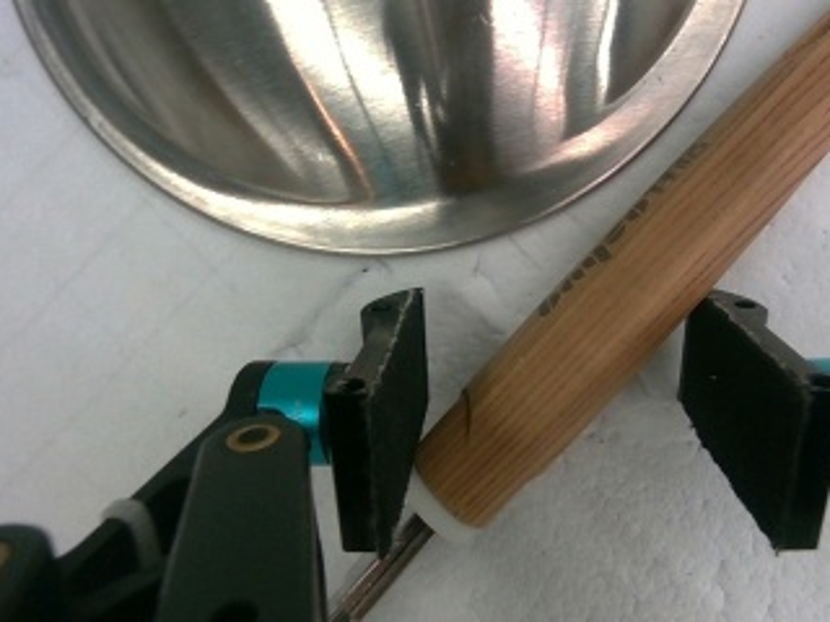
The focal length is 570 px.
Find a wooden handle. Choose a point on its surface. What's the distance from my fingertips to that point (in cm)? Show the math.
Where the fingertips would meet: pixel (542, 342), depth ≈ 11.2 cm
Wooden handle: pixel (587, 340), depth ≈ 8.6 cm
Ahead = object depth - fingertip depth = 8.6 - 11.2 = -2.6 cm
Right of the fingertips ≈ 0.5 cm
Down from the fingertips ≈ -0.2 cm
Straight-line distance = √(ahead² + right² + down²) = √((-2.6)² + 0.5² + (-0.2)²) = 2.7 cm
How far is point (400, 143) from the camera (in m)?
0.102
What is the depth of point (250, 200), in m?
0.105
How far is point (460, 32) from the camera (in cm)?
10.0
